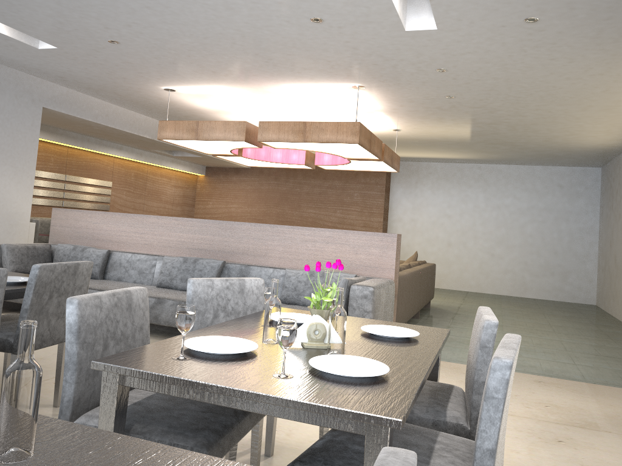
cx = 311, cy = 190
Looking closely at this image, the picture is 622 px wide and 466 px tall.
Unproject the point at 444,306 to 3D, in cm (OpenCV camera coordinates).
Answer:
(196, 170, 791)

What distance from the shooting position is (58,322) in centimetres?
247

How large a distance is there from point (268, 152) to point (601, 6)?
506 cm

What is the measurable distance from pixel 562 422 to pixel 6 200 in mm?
5694

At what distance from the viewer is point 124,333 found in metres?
1.69

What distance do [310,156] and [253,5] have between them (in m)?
4.34

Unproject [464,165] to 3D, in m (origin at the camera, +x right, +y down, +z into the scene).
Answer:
(3.05, -0.49, 10.64)

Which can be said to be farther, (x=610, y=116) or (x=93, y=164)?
(x=93, y=164)

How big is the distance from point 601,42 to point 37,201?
7.39m

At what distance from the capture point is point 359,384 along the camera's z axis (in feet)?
4.29

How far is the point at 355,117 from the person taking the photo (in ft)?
23.3

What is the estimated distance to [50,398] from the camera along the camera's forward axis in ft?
9.31

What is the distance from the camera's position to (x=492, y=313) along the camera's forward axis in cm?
185

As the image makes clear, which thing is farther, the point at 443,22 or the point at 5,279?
the point at 443,22

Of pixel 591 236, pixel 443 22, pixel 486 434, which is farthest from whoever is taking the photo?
pixel 591 236

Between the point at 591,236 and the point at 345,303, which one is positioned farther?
the point at 591,236

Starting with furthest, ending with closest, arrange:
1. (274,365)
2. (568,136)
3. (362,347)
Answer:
(568,136) > (362,347) > (274,365)

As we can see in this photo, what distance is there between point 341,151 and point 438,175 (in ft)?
16.8

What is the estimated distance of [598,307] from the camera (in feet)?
30.6

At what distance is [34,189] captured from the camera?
7.82 meters

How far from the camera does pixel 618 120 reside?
6176 millimetres

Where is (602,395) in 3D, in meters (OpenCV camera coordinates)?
(2.02, 1.42, 3.71)

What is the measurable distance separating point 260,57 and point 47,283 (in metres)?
3.04
